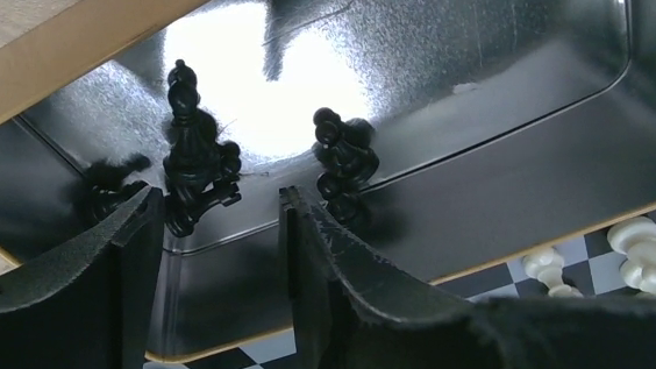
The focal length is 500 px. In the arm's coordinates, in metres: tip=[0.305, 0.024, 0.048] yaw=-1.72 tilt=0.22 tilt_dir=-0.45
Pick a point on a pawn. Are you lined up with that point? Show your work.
Pawn: pixel (651, 272)
Going straight down, the gripper lands at: (225, 129)
Gap right in the picture: about 0.154 m
Gap up in the picture: about -0.047 m
Picture right, in the arm's axes = (cos(yaw), sin(yaw)) = (cos(-1.72), sin(-1.72)) = (-0.149, -0.989)
Picture up, in the arm's axes = (-sin(yaw), cos(yaw)) = (0.989, -0.149)
Move = gap right * picture right + gap up * picture up = 0.154 * (-0.149, -0.989) + (-0.047) * (0.989, -0.149) = (-0.069, -0.145) m
New position = tip + move = (0.305, 0.024) + (-0.069, -0.145) = (0.236, -0.121) m
Length of the move = sqrt((-0.069)^2 + (-0.145)^2) = 0.161 m
Lined up (within 0.02 m)? 0.161 >= 0.02, so no
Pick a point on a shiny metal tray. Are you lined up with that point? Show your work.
Shiny metal tray: pixel (508, 20)
Going straight down, the gripper lands at: (225, 129)
Gap right in the picture: about 0.088 m
Gap up in the picture: about 0.041 m
Picture right, in the arm's axes = (cos(yaw), sin(yaw)) = (cos(-1.72), sin(-1.72)) = (-0.149, -0.989)
Picture up, in the arm's axes = (-sin(yaw), cos(yaw)) = (0.989, -0.149)
Move = gap right * picture right + gap up * picture up = 0.088 * (-0.149, -0.989) + 0.041 * (0.989, -0.149) = (0.027, -0.093) m
New position = tip + move = (0.305, 0.024) + (0.027, -0.093) = (0.332, -0.069) m
Length of the move = sqrt(0.027^2 + (-0.093)^2) = 0.097 m
Lined up (within 0.02 m)? 0.097 >= 0.02, so no
